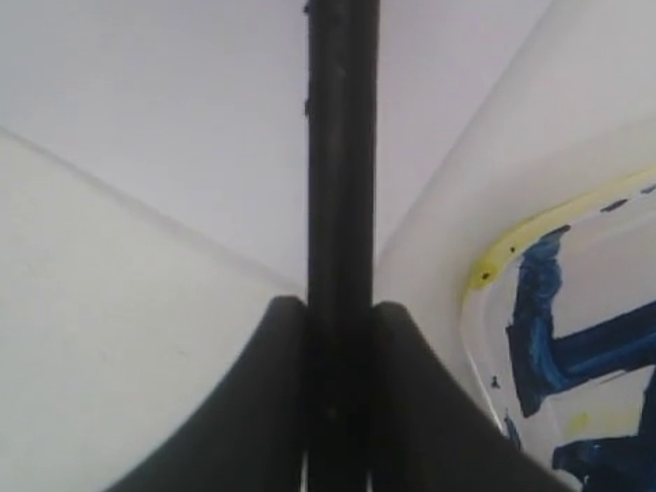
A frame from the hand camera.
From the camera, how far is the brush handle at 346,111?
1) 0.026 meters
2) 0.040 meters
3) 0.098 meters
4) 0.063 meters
3
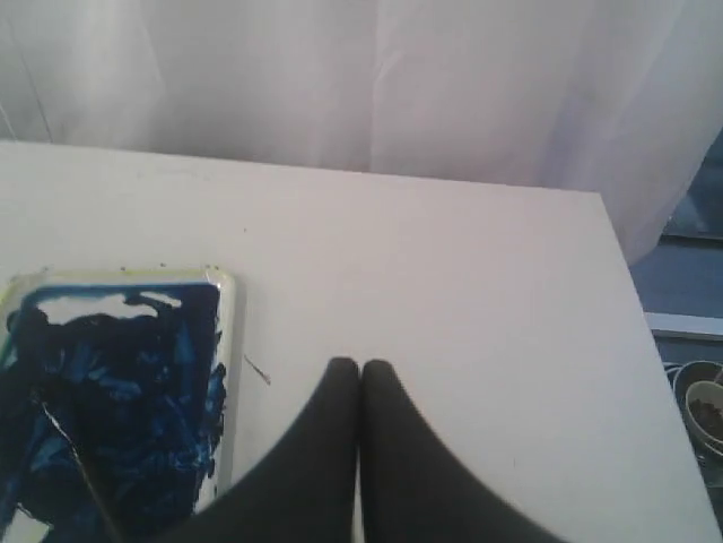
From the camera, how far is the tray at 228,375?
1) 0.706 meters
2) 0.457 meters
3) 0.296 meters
2
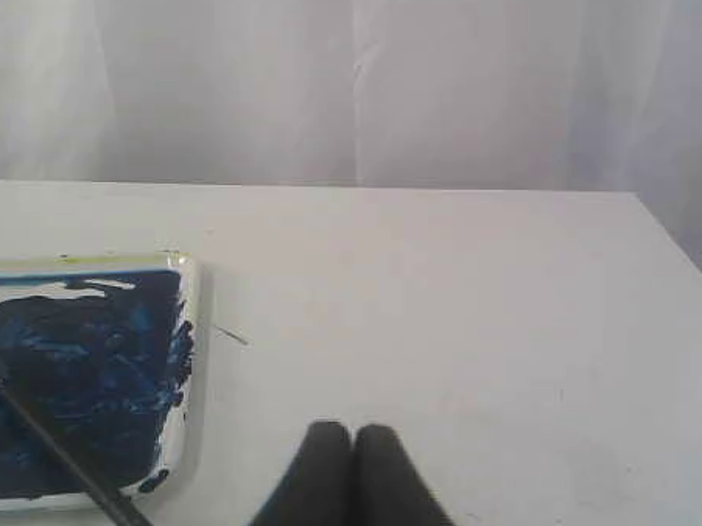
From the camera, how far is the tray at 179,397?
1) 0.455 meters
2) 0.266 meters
1
